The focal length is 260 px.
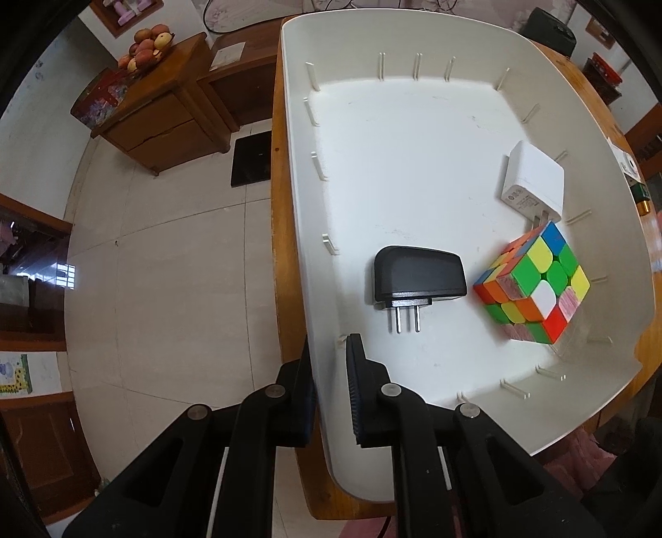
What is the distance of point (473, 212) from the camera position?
0.566 feet

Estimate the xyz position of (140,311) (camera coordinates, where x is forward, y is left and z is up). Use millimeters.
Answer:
(907, 872, -158)

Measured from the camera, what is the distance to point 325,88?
203mm

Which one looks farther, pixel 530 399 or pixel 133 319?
pixel 133 319

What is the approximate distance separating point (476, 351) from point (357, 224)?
0.127 metres

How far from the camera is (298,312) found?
173mm

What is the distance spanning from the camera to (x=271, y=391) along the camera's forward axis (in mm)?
77

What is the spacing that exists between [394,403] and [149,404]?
128.8cm

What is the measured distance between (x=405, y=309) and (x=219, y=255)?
2.897 feet

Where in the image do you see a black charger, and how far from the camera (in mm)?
(418, 277), 147 mm

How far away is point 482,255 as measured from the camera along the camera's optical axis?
167mm

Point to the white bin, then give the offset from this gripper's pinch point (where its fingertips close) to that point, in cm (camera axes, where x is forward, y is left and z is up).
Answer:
(298, 174), offset (-2.8, 1.4, 7.9)

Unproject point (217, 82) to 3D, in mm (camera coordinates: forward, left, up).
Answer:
(690, 441, 752)

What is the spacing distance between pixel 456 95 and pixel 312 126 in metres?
0.158

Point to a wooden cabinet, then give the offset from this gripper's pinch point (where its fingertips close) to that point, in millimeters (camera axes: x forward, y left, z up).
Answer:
(157,120), offset (535, 672, 638)

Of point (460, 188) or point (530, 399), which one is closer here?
point (530, 399)

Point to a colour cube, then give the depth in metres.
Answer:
(534, 286), 0.108 metres

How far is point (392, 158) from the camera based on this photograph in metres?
0.185

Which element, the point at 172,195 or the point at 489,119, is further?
the point at 172,195

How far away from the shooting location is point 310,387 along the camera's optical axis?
84mm

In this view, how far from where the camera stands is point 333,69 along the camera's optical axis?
0.609 ft

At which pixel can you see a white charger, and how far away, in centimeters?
[532,182], 14.1 centimeters
